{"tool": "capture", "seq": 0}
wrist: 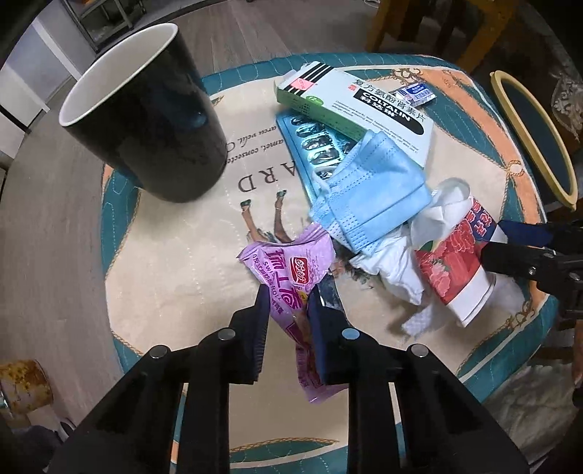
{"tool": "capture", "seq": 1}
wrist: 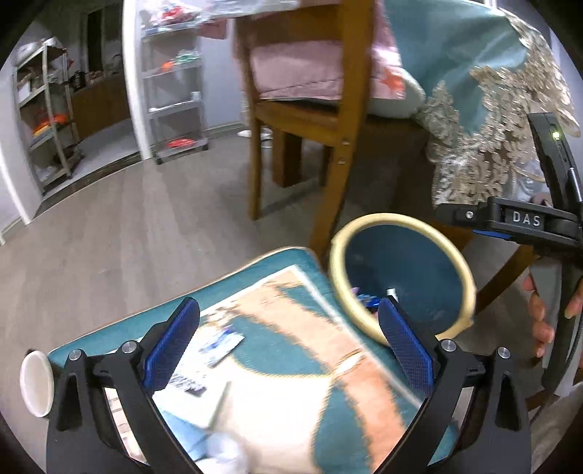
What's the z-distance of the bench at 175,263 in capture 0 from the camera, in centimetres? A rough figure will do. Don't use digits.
fifteen centimetres
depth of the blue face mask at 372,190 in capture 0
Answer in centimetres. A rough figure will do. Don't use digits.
thirteen centimetres
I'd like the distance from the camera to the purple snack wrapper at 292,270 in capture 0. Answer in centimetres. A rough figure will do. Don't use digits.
eleven centimetres
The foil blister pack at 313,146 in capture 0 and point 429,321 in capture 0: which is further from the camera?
the foil blister pack at 313,146 in capture 0
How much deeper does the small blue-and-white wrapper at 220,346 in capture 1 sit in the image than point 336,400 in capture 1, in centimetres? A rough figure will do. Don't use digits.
four centimetres
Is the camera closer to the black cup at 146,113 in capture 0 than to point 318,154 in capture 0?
yes
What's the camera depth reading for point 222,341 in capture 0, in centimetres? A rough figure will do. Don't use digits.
seven centimetres
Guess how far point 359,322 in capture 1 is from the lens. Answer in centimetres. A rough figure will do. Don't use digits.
twenty-six centimetres
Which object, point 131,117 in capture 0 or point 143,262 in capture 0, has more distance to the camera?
point 143,262 in capture 0
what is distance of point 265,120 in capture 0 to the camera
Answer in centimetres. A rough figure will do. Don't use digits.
eighteen centimetres
